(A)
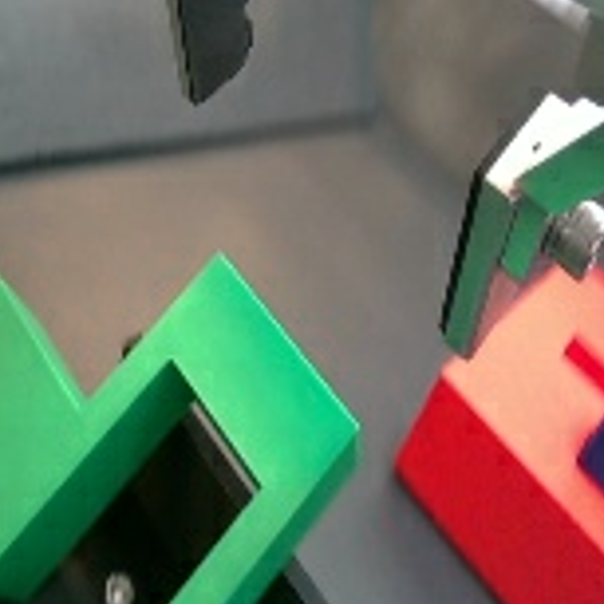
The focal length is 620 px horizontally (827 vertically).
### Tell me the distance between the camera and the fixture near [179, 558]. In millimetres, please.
223

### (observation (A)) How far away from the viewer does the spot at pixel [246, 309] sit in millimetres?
185

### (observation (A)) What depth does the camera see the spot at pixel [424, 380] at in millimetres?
376

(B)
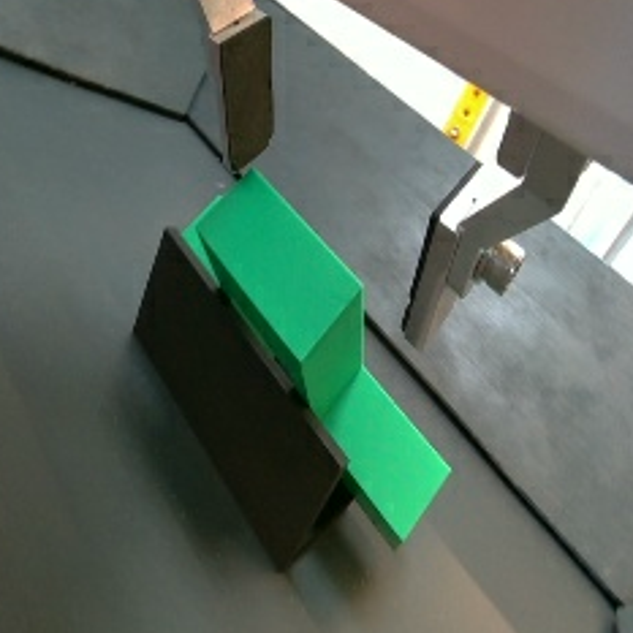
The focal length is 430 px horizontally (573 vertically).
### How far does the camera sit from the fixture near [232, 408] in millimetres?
183

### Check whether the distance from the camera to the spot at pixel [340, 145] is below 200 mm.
no

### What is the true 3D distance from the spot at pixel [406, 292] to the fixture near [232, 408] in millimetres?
263

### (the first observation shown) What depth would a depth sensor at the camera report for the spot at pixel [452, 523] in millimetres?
294

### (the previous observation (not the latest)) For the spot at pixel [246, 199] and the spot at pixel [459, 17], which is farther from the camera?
spot at pixel [459, 17]

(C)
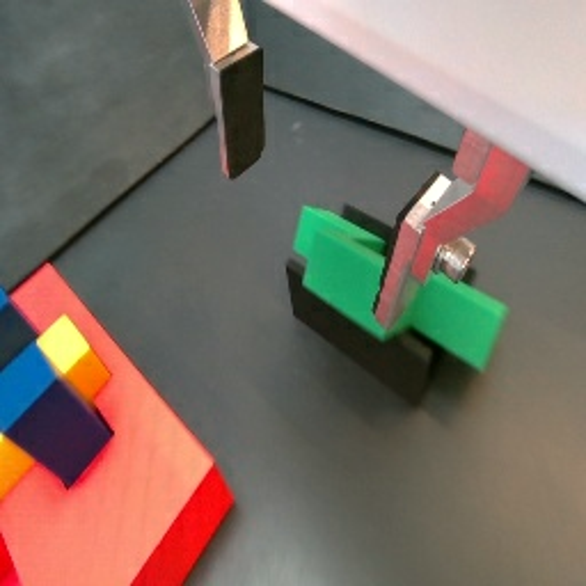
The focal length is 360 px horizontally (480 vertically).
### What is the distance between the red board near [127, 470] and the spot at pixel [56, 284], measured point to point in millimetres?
163

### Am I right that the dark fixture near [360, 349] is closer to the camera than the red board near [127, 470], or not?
no

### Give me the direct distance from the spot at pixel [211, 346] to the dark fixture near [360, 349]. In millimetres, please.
130

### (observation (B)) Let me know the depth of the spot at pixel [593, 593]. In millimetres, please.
309

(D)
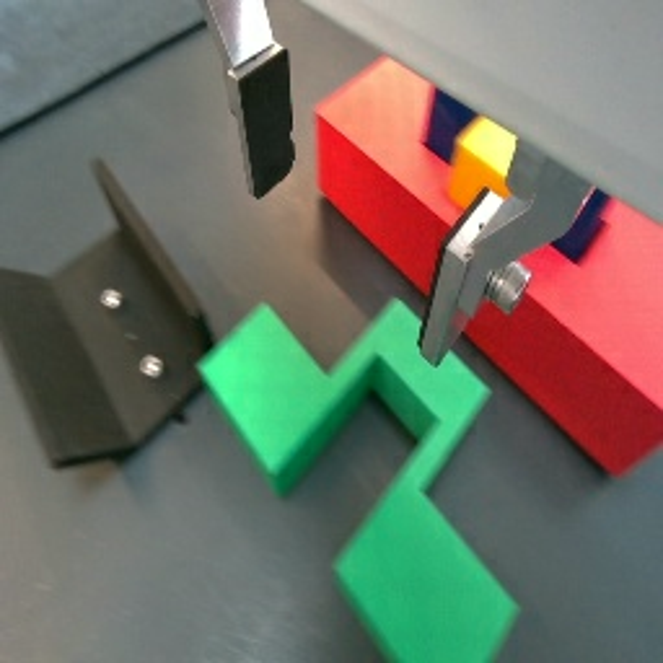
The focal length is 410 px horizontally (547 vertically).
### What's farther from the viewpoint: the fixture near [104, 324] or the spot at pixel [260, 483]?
fixture near [104, 324]

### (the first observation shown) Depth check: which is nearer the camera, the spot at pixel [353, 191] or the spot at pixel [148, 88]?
spot at pixel [148, 88]

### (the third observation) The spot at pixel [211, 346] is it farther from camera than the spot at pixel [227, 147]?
yes

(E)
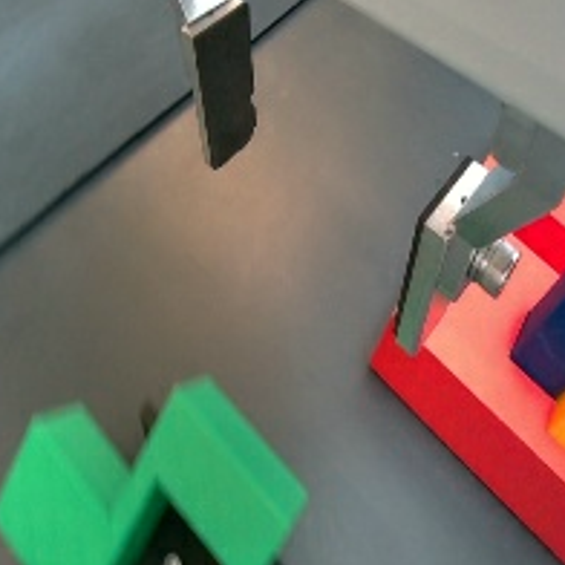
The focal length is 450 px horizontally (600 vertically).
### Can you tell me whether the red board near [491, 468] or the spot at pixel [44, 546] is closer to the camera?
spot at pixel [44, 546]

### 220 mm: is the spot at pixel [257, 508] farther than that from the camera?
no

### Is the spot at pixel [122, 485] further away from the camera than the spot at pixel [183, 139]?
no

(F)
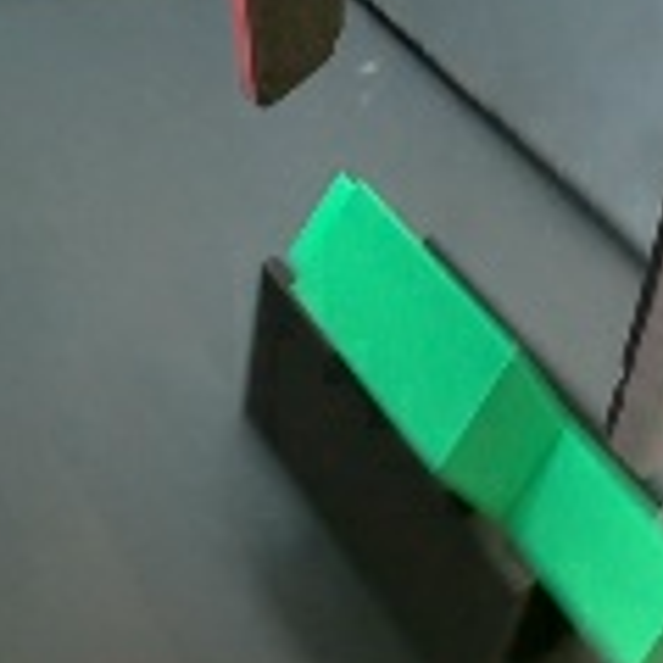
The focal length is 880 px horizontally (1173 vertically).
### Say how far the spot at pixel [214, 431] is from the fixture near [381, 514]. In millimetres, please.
73

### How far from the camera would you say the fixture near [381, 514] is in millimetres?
265

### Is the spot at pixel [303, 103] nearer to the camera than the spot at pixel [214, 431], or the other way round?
spot at pixel [214, 431]

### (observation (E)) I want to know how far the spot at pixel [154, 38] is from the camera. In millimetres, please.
358

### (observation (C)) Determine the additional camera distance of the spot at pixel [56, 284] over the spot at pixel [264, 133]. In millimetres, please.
134

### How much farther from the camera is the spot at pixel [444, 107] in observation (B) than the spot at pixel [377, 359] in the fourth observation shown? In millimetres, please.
397

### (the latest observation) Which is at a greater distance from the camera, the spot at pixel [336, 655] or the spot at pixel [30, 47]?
spot at pixel [30, 47]

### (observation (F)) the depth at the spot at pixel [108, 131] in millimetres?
413

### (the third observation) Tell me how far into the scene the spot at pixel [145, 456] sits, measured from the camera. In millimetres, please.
214

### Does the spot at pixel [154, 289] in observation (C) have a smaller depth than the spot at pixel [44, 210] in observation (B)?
no

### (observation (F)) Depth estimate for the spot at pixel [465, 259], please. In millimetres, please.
413

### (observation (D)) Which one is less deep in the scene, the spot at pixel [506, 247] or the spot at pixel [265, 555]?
spot at pixel [506, 247]

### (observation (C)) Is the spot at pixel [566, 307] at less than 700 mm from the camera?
yes

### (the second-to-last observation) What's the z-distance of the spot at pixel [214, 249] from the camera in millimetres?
324

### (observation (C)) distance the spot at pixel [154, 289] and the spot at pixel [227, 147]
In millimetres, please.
237

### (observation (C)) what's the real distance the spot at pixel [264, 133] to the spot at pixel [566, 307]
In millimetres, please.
269

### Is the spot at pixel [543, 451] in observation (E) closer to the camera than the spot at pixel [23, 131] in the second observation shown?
yes

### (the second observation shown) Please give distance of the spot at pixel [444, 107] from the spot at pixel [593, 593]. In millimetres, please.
481

